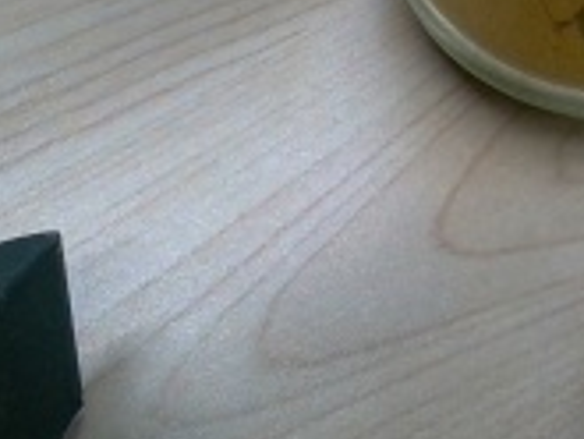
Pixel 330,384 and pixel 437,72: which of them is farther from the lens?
pixel 437,72
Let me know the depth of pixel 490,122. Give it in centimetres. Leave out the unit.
12.6
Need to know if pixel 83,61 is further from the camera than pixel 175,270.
Yep.
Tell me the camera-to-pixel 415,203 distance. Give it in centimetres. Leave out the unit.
11.9
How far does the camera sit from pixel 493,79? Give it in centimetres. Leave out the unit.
12.4
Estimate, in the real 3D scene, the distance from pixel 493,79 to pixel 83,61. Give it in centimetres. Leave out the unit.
6.9
